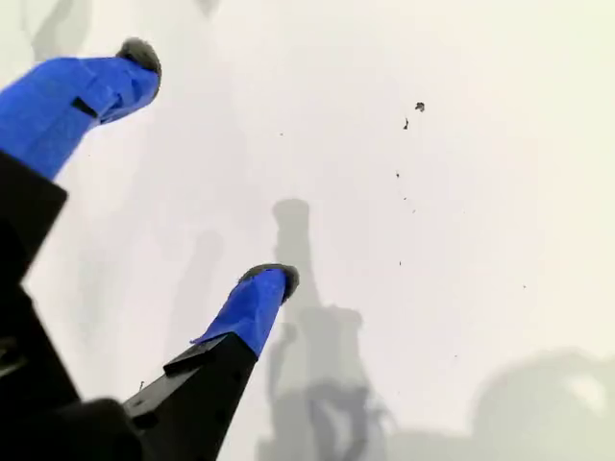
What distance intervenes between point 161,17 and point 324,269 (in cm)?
17.6

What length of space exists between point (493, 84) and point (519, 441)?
12.2cm

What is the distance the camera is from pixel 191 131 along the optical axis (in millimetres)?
228

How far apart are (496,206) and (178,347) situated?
0.162 metres

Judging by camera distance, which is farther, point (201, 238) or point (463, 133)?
point (201, 238)

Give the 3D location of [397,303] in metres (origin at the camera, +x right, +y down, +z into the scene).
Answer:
(0.033, 0.028, 0.167)

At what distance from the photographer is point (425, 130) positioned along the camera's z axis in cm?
16.9

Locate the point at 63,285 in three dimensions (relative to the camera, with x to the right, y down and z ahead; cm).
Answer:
(-15.2, 3.4, 26.8)

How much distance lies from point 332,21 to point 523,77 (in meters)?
0.084

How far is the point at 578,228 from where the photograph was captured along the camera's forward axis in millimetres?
140

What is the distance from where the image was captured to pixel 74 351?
25.5cm

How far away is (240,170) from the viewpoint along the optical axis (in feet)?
0.695

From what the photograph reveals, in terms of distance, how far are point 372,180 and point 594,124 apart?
0.254 ft

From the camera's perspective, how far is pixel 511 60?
15.5cm

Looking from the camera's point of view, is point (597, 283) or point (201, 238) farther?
point (201, 238)

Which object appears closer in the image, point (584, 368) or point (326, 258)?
point (584, 368)

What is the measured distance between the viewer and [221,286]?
0.212 m

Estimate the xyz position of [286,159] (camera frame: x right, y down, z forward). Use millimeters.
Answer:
(-11, -32, 200)

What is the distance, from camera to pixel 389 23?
0.586 feet

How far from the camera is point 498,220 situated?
5.99 inches

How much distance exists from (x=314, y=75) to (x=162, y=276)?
12.8cm
